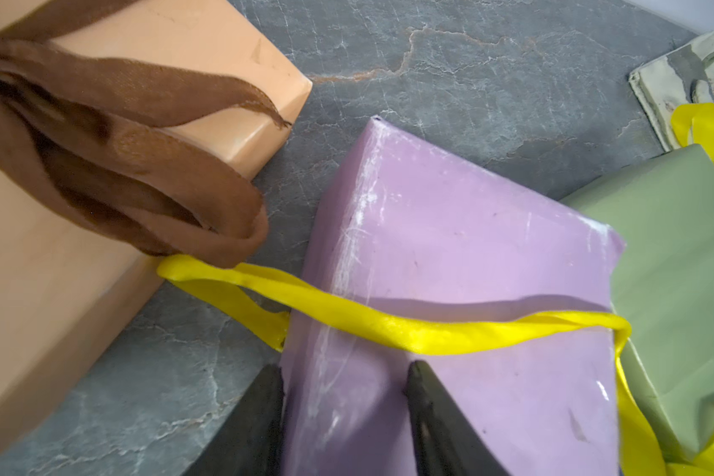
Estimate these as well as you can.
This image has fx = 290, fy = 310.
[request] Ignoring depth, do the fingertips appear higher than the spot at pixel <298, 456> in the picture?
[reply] yes
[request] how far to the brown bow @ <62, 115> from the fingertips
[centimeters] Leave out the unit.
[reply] 11.5
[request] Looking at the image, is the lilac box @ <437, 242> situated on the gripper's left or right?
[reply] right
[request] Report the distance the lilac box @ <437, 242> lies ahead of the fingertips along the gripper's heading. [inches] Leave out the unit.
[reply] 1.0
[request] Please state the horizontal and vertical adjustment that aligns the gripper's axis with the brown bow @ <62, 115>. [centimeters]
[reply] left 8.3 / up 7.5
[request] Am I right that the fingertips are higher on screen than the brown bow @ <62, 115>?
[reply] no
